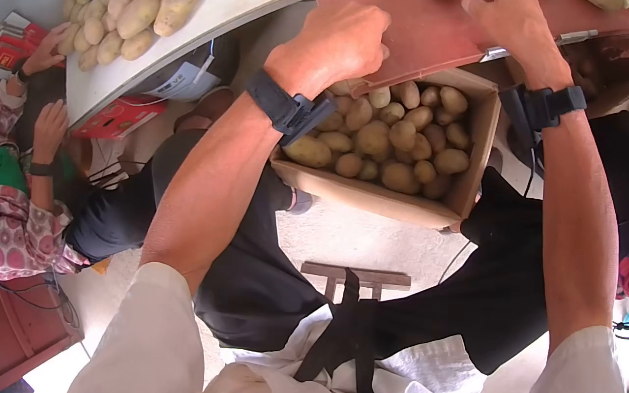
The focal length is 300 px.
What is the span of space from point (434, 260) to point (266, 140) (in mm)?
689

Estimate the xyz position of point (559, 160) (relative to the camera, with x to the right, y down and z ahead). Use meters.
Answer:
(0.222, -0.029, 0.206)

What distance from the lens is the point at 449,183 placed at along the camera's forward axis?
638 millimetres

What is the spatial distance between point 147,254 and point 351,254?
0.63 meters

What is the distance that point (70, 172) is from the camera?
0.61m

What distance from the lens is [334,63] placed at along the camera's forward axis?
0.23 meters

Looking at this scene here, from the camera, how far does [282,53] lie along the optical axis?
0.23m

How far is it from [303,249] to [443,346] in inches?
21.08

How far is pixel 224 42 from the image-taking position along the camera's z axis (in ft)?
2.27

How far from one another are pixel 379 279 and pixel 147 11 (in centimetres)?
80.3

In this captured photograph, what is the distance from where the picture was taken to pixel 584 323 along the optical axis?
17.0cm

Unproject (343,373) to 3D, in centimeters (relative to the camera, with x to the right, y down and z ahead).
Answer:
(3.7, 25.2, 37.5)

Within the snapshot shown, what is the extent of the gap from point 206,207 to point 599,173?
1.160 feet

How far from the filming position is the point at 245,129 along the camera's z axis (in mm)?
236

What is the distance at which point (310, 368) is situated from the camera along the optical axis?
1.204 ft

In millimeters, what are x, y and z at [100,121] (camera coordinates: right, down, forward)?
(-641, -206, 710)

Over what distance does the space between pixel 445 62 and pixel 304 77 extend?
0.776ft

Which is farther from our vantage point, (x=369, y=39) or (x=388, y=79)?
(x=388, y=79)

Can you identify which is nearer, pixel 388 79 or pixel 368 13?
pixel 368 13

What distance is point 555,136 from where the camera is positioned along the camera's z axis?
0.21 metres
